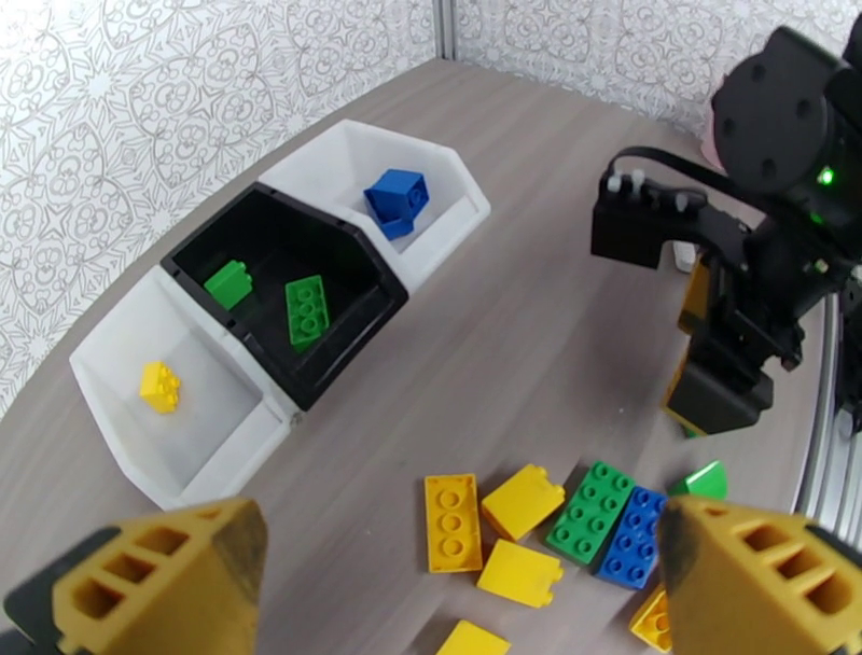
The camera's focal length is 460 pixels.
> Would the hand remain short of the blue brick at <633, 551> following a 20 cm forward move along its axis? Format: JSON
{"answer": false}
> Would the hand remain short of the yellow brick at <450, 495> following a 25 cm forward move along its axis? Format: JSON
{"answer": false}
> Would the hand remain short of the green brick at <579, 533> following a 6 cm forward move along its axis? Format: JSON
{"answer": true}
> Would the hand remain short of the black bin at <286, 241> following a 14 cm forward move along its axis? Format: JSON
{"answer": true}
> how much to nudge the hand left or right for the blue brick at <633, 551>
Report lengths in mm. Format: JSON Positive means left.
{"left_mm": -109}
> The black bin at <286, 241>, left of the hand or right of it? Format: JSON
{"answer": "left"}
